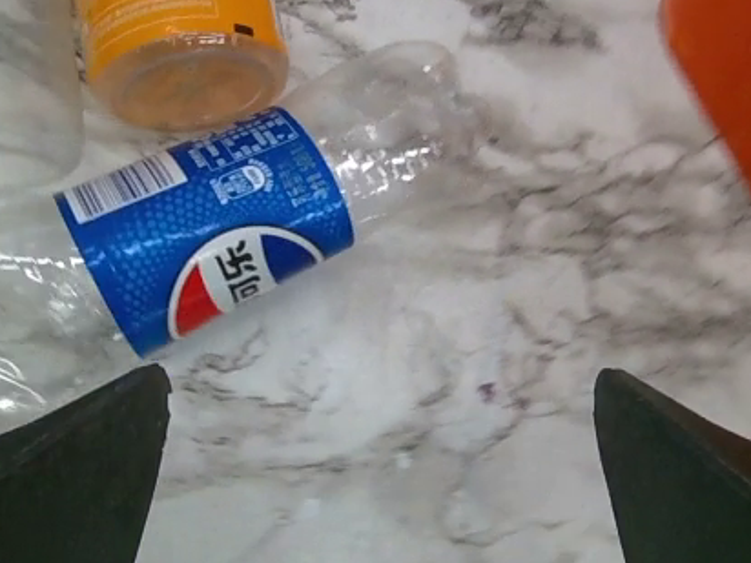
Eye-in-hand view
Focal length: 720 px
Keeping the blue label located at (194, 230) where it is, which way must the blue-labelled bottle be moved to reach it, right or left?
right
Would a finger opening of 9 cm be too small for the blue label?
no
